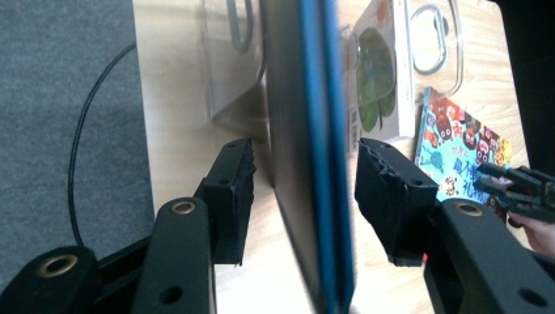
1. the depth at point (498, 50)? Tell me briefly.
25.6 inches or so.
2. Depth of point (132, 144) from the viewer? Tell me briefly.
Roughly 33.8 inches.
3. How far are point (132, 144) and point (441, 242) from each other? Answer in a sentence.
It's about 36.4 inches.
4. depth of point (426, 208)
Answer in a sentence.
The camera is 3.0 inches from point (426, 208).
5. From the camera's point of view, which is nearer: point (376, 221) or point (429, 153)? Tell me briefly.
Should be point (376, 221).
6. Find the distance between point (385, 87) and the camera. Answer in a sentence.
It's roughly 11.8 inches from the lens.
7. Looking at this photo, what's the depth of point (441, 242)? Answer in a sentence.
I'd estimate 2.8 inches.
